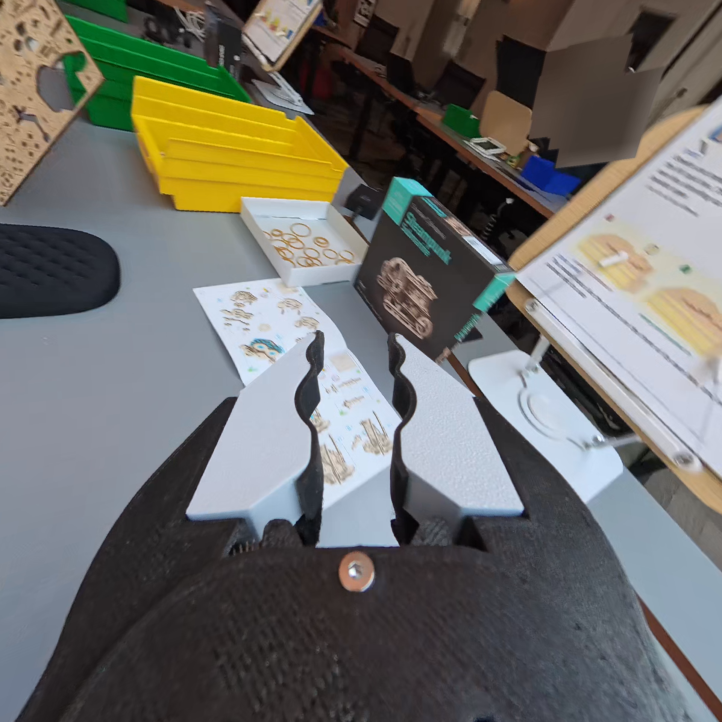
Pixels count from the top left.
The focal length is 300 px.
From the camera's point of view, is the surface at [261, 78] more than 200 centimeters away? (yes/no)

no

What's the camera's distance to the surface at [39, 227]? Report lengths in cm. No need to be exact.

Roughly 33 centimeters.

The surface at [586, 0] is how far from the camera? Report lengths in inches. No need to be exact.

It's 136 inches away.

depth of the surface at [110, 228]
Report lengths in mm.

394 millimeters, roughly.

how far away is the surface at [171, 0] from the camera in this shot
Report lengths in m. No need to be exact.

Approximately 1.15 meters.

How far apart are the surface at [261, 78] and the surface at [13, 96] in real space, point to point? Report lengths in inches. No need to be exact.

The distance is about 46 inches.

